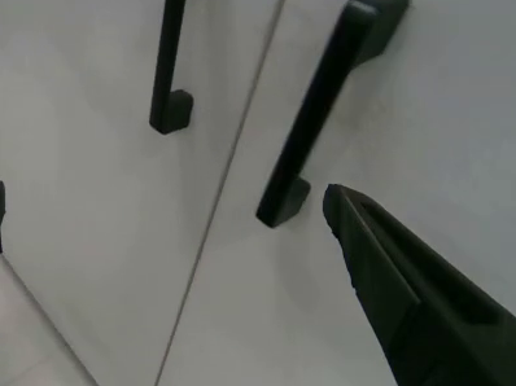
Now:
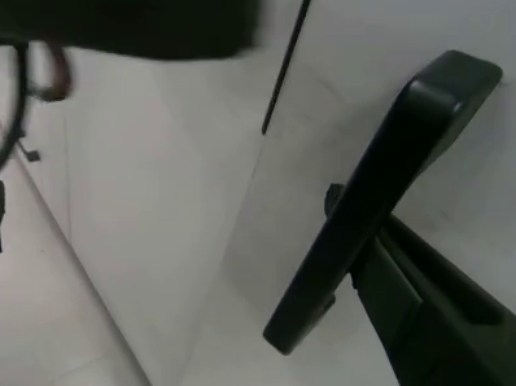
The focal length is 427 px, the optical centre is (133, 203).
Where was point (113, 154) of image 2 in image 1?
[18, 154]
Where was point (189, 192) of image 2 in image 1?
[93, 181]
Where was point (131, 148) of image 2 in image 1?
[33, 145]
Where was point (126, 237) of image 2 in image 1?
[47, 235]
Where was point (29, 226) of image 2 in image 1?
out of view
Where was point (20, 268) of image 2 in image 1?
out of view
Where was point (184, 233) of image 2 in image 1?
[97, 222]
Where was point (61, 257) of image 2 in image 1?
out of view
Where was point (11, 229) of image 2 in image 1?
out of view
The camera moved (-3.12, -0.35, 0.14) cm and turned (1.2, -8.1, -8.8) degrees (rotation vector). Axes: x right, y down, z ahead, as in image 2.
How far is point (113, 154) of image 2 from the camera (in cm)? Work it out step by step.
In image 1: (18, 154)
Lens distortion: small
Without the rotation = (18, 154) rotated by (-1.2, 8.1, 8.8) degrees = (89, 152)
Disparity in x = 89 - 113 = -24 px
Pixels from centre = 89 - 133 = -44 px
Depth = (focal length * move right - pixels from centre * move ahead) / disparity = (427 * (-3.12) - (-44) * 0.14) / (-24) = (-1332.24 - (-6.16)) / (-24) = -1326.08 / (-24) = 55.3 cm
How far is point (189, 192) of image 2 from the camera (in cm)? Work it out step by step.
In image 1: (93, 181)
Lens distortion: small
Without the rotation = (93, 181) rotated by (-1.2, 8.1, 8.8) degrees = (156, 189)
Disparity in x = 156 - 189 = -33 px
Pixels from centre = 156 - 133 = 23 px
Depth = (focal length * move right - pixels from centre * move ahead) / disparity = (427 * (-3.12) - 23 * 0.14) / (-33) = (-1332.24 - 3.22) / (-33) = -1335.46 / (-33) = 40.5 cm
